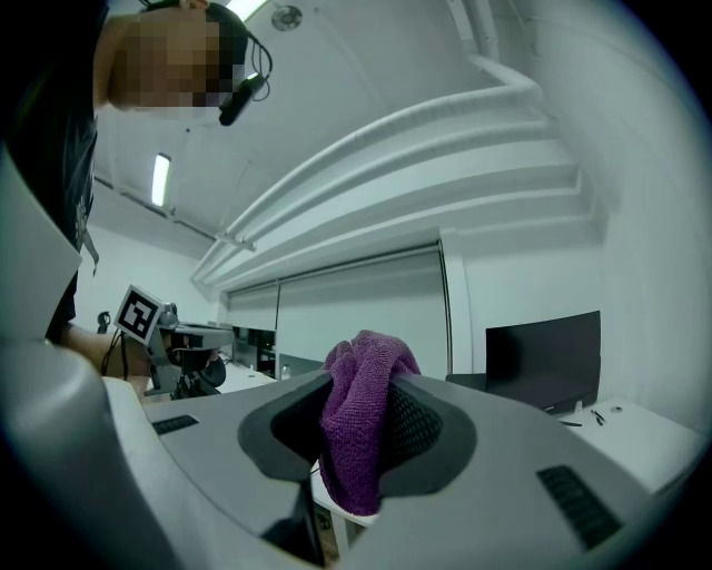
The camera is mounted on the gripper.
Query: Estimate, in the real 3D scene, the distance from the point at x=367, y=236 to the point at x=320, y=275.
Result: 64.5 centimeters
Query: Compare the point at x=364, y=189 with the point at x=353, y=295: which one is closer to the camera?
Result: The point at x=364, y=189
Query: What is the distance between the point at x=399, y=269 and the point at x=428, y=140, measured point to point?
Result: 80.7 centimeters
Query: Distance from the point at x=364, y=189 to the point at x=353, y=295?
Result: 80.0 centimeters
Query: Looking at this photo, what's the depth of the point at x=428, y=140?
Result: 61.5 centimeters
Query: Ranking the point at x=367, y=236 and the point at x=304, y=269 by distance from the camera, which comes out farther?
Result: The point at x=304, y=269
